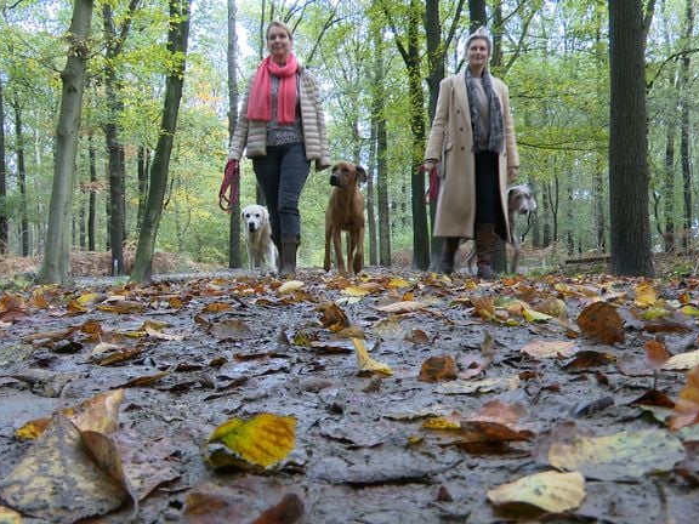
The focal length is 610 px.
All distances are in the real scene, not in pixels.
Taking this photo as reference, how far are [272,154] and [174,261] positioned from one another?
20055 mm

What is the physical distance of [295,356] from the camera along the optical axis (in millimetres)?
1834

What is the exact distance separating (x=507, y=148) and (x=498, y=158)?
10.3 inches

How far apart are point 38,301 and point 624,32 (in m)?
6.29

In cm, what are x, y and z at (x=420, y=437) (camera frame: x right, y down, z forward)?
(11, 28, 100)

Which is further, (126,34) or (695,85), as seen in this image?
(695,85)

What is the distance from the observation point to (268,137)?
19.0 ft

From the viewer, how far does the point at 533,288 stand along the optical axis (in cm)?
364

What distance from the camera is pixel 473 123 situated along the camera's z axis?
19.6 ft

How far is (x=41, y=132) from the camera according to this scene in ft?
98.1

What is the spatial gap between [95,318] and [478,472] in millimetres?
2558

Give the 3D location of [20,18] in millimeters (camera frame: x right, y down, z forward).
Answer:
(-12283, -9070, 22307)

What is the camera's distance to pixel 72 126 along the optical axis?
26.9 feet

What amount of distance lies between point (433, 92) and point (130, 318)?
10.2 metres

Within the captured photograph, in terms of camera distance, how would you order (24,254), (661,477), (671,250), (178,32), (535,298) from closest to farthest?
(661,477) → (535,298) → (178,32) → (671,250) → (24,254)

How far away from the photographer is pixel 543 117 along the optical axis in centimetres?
2013

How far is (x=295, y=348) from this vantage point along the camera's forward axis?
1952mm

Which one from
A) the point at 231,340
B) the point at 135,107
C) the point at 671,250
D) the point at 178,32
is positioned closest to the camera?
the point at 231,340

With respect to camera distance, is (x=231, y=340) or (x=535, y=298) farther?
(x=535, y=298)

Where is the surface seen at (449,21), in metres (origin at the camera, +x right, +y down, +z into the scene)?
(3.07, -7.42, 18.97)

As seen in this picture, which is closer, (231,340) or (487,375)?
(487,375)

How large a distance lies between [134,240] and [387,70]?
565 inches

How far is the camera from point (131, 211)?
38381 millimetres
